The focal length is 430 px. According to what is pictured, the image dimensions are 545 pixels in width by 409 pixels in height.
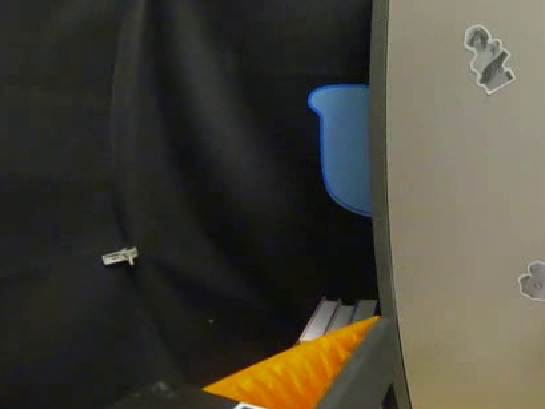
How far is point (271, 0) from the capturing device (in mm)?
887

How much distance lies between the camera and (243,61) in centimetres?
93.9

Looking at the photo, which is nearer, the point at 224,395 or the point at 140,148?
the point at 224,395

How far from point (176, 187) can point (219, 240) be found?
0.562 feet

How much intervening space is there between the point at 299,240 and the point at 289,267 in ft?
0.272

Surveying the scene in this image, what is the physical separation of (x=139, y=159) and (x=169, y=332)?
499mm

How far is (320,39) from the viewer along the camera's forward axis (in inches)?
34.80

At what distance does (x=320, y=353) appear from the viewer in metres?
0.135

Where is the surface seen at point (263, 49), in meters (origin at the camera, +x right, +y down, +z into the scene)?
(-0.042, -0.381, 0.922)

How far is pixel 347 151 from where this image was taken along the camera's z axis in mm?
944

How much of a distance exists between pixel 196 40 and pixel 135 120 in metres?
0.254

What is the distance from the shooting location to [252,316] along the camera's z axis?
1.105m

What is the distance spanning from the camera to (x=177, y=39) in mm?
947

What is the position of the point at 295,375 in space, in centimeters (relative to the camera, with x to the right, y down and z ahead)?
(0.1, 5.8, 12.3)

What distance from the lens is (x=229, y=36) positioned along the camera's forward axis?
3.046 ft

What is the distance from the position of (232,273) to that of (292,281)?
0.499 ft

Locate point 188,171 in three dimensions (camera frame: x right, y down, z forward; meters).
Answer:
(-0.207, -0.078, 1.020)

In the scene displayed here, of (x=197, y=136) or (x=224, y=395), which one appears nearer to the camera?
(x=224, y=395)

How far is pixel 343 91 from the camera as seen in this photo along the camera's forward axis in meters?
0.906

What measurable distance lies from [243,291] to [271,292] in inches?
2.86
